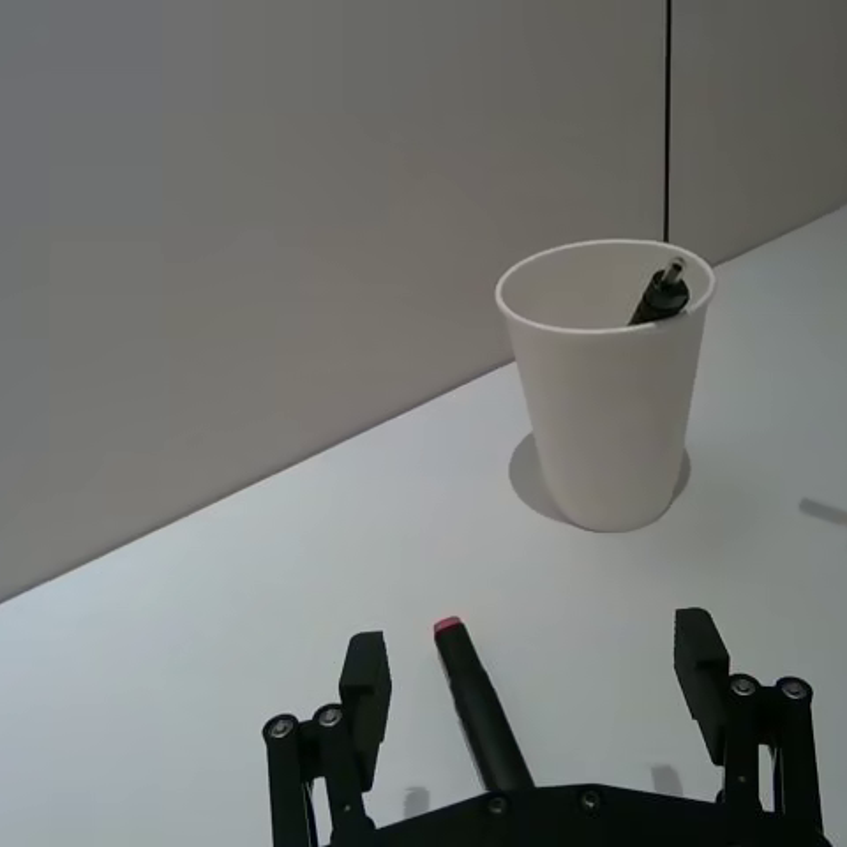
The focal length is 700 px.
real length of the pen at (667, 292)? Measure in cm. Round it.
Answer:
2 cm
Find the distance between the cup and the camera. Measure in cm. Round it.
Answer:
26 cm
Test: the pen at (667, 292) width greater than 3 cm? Return a boolean.
Answer:
False
